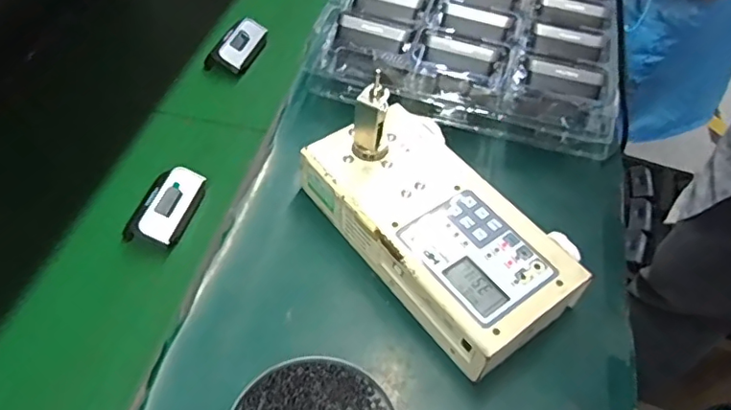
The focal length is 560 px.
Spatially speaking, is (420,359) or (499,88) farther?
(499,88)

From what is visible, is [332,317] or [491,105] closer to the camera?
[332,317]

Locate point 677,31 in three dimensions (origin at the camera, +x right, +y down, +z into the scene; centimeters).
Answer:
(51.3, -28.6, 92.5)

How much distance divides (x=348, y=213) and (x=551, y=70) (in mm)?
236

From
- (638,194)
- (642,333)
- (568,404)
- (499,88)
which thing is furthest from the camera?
(638,194)

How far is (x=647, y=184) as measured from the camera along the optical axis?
1059 millimetres

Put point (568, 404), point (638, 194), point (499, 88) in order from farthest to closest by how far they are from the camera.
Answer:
point (638, 194), point (499, 88), point (568, 404)

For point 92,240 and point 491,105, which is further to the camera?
point 491,105

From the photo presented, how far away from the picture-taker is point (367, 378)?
0.393m

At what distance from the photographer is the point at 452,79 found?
52.8 centimetres

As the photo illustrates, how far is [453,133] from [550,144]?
92mm

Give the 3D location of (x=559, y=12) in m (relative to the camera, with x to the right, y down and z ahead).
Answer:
(0.203, -0.201, 0.587)

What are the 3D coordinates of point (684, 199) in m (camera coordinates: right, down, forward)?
(0.442, -0.007, 0.781)

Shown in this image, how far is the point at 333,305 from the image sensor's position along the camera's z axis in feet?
1.439

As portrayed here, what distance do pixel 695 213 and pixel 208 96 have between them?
1.978ft

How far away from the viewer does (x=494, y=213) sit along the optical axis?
44.7 centimetres

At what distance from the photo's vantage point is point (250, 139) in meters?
0.551

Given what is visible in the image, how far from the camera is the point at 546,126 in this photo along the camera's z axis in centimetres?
51.4

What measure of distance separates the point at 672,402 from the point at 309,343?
1006 millimetres

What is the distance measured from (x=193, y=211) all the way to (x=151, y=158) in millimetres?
87

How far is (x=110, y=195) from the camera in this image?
50.1 cm

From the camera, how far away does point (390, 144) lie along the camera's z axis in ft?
1.595

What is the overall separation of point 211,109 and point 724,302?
0.688m
